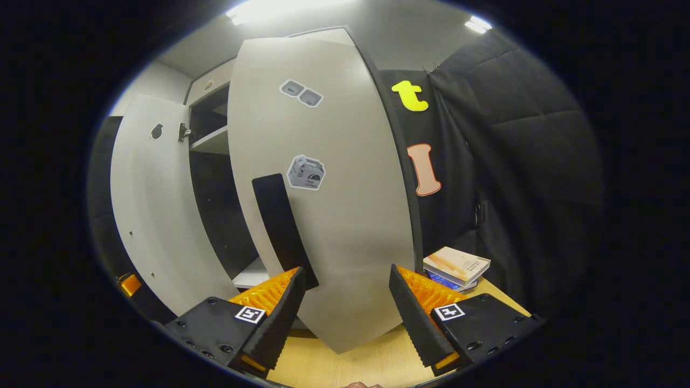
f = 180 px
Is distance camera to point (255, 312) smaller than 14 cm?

Yes.

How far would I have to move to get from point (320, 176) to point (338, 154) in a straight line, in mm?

46 mm.

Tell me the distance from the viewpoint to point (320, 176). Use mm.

247 mm.

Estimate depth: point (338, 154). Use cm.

25.0 cm.

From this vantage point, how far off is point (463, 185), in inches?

32.2 in.

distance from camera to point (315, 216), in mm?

250 mm.

